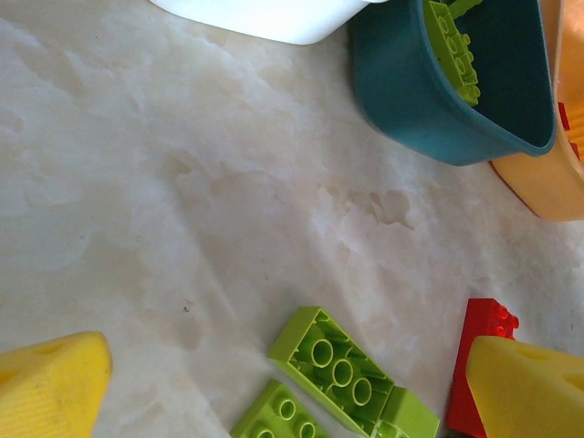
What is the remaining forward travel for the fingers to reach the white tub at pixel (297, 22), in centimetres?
15.3 centimetres
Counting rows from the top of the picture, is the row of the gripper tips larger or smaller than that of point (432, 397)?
Smaller
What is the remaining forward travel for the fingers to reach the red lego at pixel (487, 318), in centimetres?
13.2 centimetres
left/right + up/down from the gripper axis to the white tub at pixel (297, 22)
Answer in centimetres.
Right: 0.4 centimetres and up: 8.4 centimetres
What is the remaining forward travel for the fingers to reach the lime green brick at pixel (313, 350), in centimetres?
6.3 centimetres
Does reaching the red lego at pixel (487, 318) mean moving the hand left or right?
Right
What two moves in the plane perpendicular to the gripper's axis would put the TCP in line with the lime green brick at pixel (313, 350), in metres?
Right: 0.012 metres and down: 0.064 metres
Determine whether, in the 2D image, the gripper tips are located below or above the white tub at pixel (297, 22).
Below
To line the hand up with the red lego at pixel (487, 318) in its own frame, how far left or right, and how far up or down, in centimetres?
Right: 14.4 centimetres and down: 10.4 centimetres
